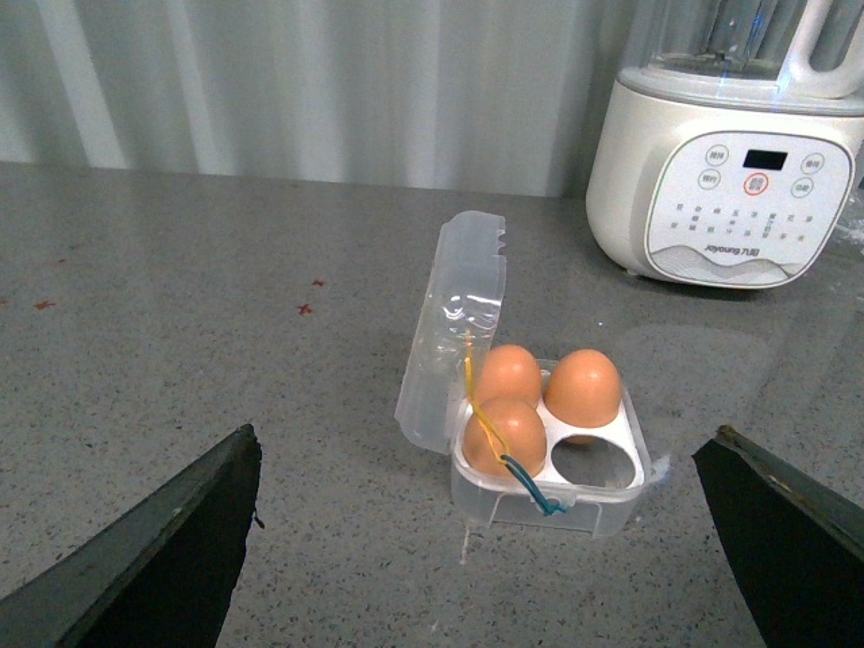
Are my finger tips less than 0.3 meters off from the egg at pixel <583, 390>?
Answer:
Yes
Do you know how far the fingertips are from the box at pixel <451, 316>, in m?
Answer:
0.123
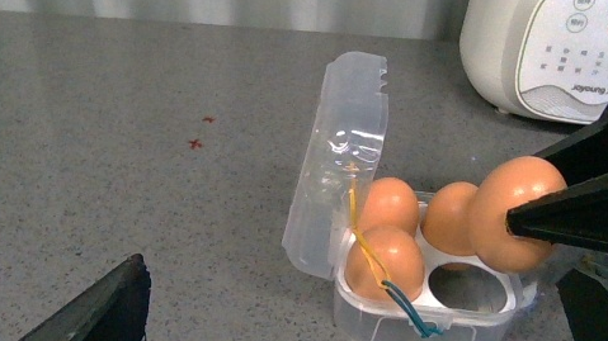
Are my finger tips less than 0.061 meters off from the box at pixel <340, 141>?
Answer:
No
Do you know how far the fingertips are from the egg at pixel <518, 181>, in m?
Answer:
0.142
